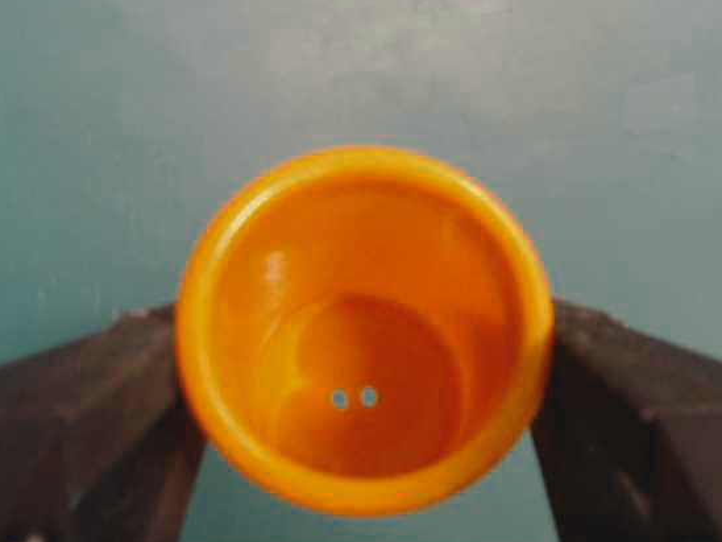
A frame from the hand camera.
<question>how far apart the cup at (362, 330) and the spot at (577, 168)
(in centimeters) Just the number.</question>
<answer>14.2</answer>
<question>how far apart the spot at (287, 58) and the spot at (452, 476)
(in centimeters) Just the number.</question>
<answer>20.9</answer>
<question>how far apart the spot at (127, 228) and the spot at (563, 96)
(in centimeters) Just the number.</question>
<answer>15.1</answer>
<question>how far apart the spot at (410, 44) and the spot at (299, 40)
(in centimeters) Just the number.</question>
<answer>4.0</answer>
<question>Identify the one closer to the camera: the cup at (362, 330) or the spot at (299, 40).</question>
<answer>cup at (362, 330)</answer>
